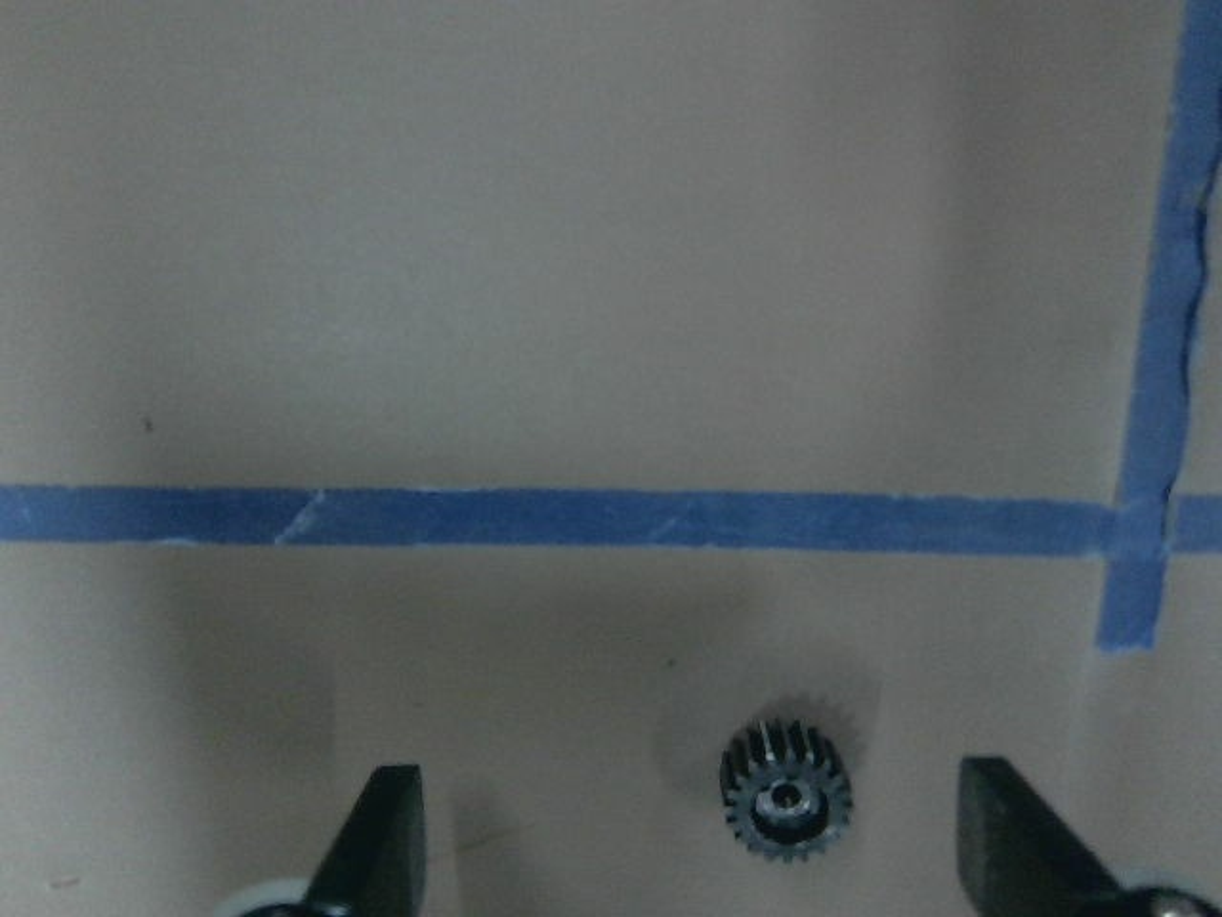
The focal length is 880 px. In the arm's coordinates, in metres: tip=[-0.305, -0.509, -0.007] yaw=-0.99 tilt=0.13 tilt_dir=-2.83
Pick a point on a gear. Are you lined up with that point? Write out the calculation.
Gear: pixel (787, 793)
Going straight down, the gripper lands at: (684, 778)
Error right in the picture ≈ 0.017 m
Error up in the picture ≈ 0.001 m
Picture right, in the arm's axes = (cos(yaw), sin(yaw)) = (cos(-0.99), sin(-0.99)) = (0.549, -0.836)
Picture up, in the arm's axes = (-sin(yaw), cos(yaw)) = (0.836, 0.549)
Move = error right × picture right + error up × picture up = 0.017 × (0.549, -0.836) + 0.001 × (0.836, 0.549) = (0.010, -0.014) m
New position = tip + move = (-0.305, -0.509) + (0.010, -0.014) = (-0.295, -0.523) m
Distance to move = √(0.010² + (-0.014)²) = 0.017 m
Lined up (within 0.02 m)? 0.017 < 0.02, so yes
